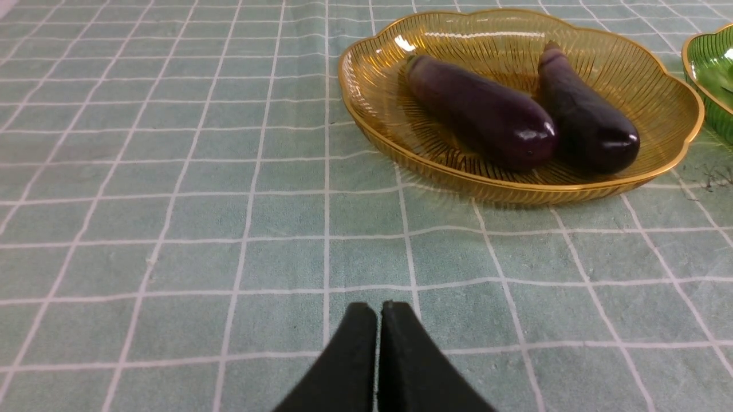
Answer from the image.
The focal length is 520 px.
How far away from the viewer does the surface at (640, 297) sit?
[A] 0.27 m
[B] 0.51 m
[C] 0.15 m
A

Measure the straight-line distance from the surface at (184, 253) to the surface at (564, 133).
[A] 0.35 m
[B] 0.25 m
B

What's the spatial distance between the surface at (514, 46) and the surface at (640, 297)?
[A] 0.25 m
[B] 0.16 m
A

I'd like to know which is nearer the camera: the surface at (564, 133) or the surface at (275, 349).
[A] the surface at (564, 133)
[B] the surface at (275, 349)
B

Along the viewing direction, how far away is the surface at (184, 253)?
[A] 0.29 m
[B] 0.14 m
A

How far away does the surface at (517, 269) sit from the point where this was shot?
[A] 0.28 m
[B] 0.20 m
A

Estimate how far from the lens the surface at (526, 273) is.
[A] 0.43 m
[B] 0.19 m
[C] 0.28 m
C

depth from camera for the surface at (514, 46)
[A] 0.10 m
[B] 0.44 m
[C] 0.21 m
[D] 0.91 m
B

